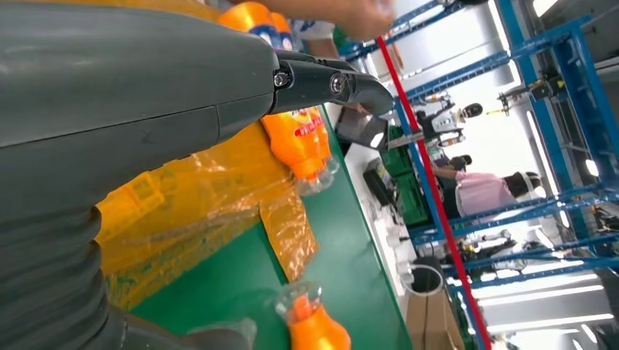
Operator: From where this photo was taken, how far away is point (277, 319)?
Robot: The estimated depth of point (277, 319) from the camera is 401 mm.
